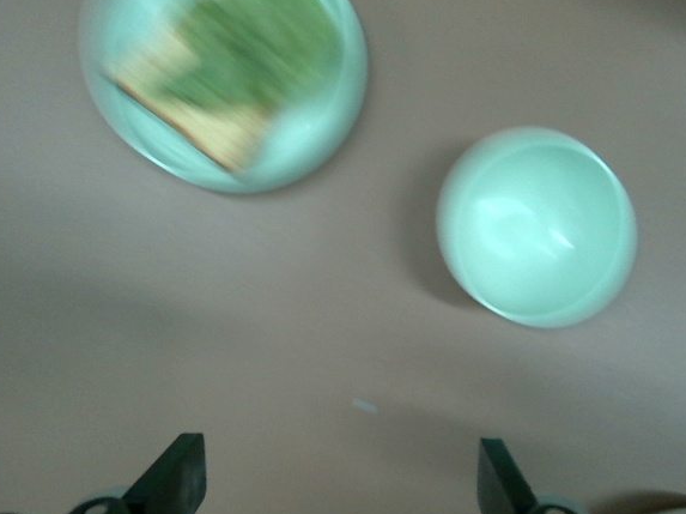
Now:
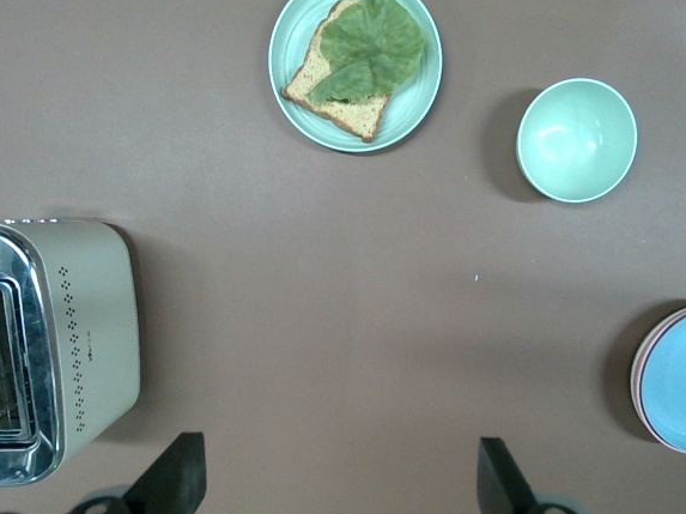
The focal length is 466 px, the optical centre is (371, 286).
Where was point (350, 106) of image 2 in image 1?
[211, 116]
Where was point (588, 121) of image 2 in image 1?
[561, 205]
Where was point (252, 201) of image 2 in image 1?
[48, 229]
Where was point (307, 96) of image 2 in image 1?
[149, 91]
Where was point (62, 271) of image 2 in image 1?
out of view
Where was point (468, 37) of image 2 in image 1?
[407, 58]
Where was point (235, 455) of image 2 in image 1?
out of view
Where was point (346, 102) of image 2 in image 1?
[206, 109]
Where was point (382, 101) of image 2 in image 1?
[260, 118]
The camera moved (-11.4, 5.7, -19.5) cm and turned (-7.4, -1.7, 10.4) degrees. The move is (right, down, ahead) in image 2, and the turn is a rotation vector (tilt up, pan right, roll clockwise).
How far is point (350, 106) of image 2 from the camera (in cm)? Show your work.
In image 1: (211, 116)
Lens distortion: small
Without the rotation = (211, 116) rotated by (7.4, 1.7, -10.4) degrees = (183, 79)
Shift in x = 183 - 350 = -167 px
Pixels from centre = 183 - 371 = -188 px
Depth = (focal length · move right - pixels from centre · move ahead) / shift = (466 · (-11.4) - (-188) · (-19.5)) / (-167) = (-5312.4 - 3666) / (-167) = -8978.4 / (-167) = 53.8 cm
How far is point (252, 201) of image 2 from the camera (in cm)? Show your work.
In image 1: (48, 229)
Lens distortion: small
Without the rotation = (48, 229) rotated by (7.4, 1.7, -10.4) degrees = (53, 227)
Shift in x = 53 - 252 = -199 px
Pixels from centre = 53 - 371 = -318 px
Depth = (focal length · move right - pixels from centre · move ahead) / shift = (466 · (-11.4) - (-318) · (-19.5)) / (-199) = (-5312.4 - 6201) / (-199) = -11513.4 / (-199) = 57.9 cm
